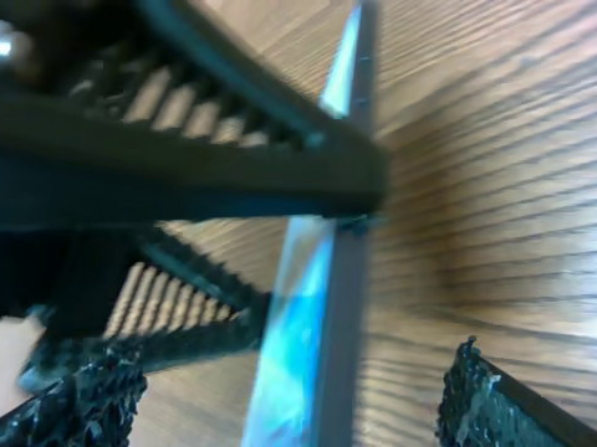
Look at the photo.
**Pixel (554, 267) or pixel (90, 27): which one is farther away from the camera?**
pixel (554, 267)

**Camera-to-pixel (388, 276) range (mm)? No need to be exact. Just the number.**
189

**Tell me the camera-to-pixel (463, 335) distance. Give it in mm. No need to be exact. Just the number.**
156

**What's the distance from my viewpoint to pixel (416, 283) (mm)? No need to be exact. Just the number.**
177

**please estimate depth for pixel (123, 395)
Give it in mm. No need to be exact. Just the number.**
86

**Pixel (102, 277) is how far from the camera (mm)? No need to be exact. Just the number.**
136

